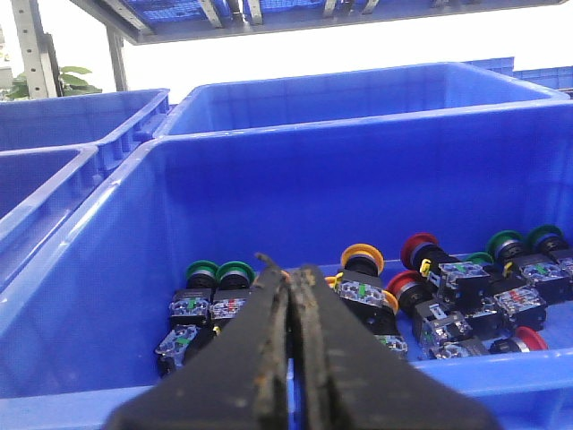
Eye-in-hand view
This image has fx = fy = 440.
Depth-wise, along the approach, the yellow button at column 363, row 260 lies in front of the fingers by 24.4 centimetres.
The lateral move that lines the hand up with the yellow button at column 363, row 260 is 7.0 centimetres to the right.
For alignment with the red button at column 420, row 246, the direction of travel is right.
